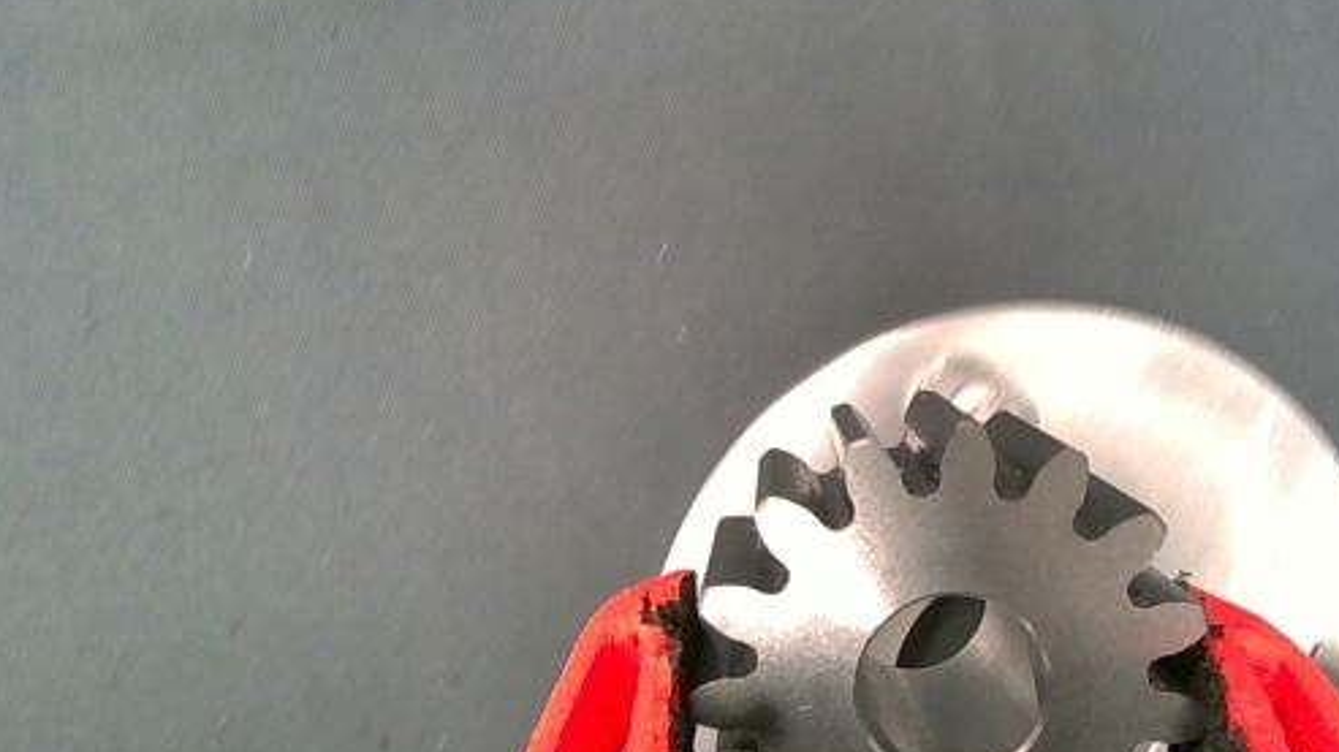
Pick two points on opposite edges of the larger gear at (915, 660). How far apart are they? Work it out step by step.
Physical span ≈ 3.5 cm
Endpoints: (715, 649), (1149, 673)
Apparent span = √((1149 - 715)² + (673 - 649)²) = 435 px
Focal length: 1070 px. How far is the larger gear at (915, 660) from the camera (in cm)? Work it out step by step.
Depth = focal length × physical span / apparent span = 1070 × 3.5 / 435 = 8.6 cm
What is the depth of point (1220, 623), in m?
0.086
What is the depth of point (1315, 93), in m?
0.193
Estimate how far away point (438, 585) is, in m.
0.188
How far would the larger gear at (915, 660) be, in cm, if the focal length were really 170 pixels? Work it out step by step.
Depth = focal length × physical span / apparent span = 170 × 3.5 / 435 = 1.4 cm
